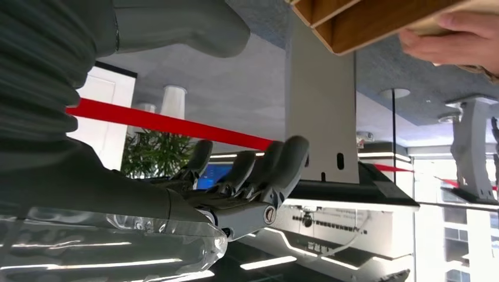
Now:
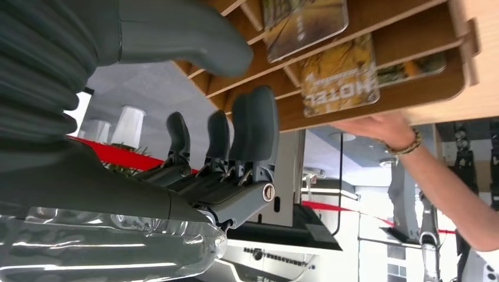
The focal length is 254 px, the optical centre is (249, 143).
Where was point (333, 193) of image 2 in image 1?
[383, 157]
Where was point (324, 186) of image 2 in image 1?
[373, 150]
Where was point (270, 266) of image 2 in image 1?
[320, 232]
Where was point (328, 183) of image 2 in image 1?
[377, 146]
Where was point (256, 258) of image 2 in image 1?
[306, 225]
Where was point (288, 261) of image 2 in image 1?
[339, 227]
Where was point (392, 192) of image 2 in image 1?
[456, 150]
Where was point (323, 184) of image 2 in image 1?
[372, 148]
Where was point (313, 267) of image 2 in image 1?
[366, 232]
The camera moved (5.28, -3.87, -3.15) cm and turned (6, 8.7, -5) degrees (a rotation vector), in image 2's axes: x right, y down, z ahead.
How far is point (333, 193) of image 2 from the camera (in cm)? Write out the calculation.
Same point in image 1: (383, 157)
Lens distortion: small
Without the rotation = (383, 157) rotated by (-6, -8.7, 5) degrees = (336, 192)
Parallax in x = 336 - 333 = 3 px, too small to triangulate
Estimated depth ≈ 455.3 cm
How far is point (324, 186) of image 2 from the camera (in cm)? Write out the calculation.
Same point in image 1: (373, 150)
Lens distortion: small
Without the rotation = (373, 150) rotated by (-6, -8.7, 5) degrees = (327, 184)
Parallax in x = 327 - 324 = 3 px, too small to triangulate
Estimated depth ≈ 464.5 cm
